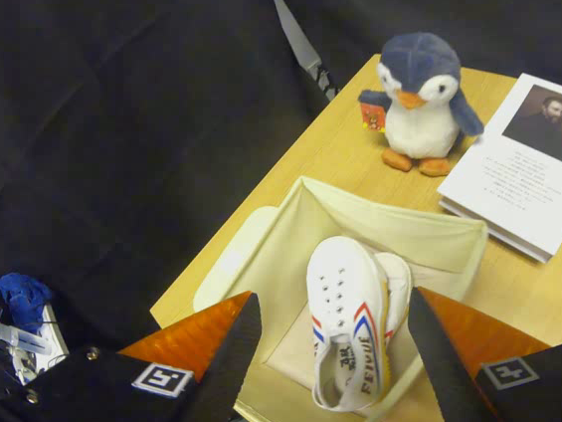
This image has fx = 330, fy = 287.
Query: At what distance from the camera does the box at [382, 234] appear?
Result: About 33.1 centimeters.
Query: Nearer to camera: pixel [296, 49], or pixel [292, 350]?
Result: Pixel [292, 350].
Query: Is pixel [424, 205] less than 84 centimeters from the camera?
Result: Yes.
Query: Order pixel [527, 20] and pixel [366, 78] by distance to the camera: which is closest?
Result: Pixel [527, 20].
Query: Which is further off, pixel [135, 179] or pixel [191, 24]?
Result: Pixel [135, 179].
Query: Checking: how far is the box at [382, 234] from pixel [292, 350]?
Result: About 22.1 centimeters.
